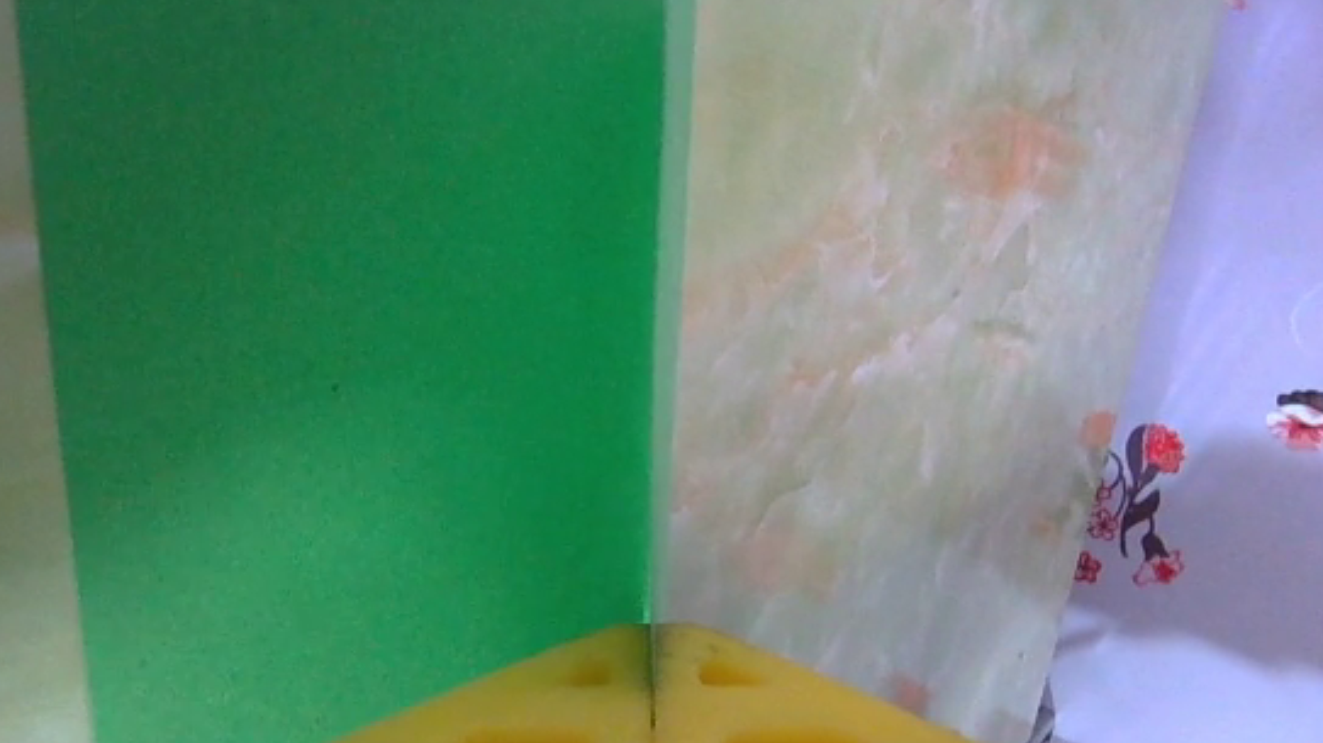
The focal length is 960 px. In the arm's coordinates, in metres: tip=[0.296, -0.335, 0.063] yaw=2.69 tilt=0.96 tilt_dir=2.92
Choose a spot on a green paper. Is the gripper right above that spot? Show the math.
Green paper: pixel (364, 254)
Where the gripper would land: (363, 481)
Gap right in the picture ≈ 0.004 m
Gap up in the picture ≈ 0.029 m
Picture right, in the arm's axes = (cos(yaw), sin(yaw)) = (cos(2.69), sin(2.69)) = (-0.900, 0.436)
Picture up, in the arm's axes = (-sin(yaw), cos(yaw)) = (-0.436, -0.900)
Move = gap right · picture right + gap up · picture up = 0.004 · (-0.900, 0.436) + 0.029 · (-0.436, -0.900) = (-0.016, -0.024) m
Goal = tip + move = (0.296, -0.335) + (-0.016, -0.024) = (0.280, -0.359) m
Distance to move = √((-0.016)² + (-0.024)²) = 0.029 m
Lined up (within 0.02 m)? 0.029 ≥ 0.02, so no
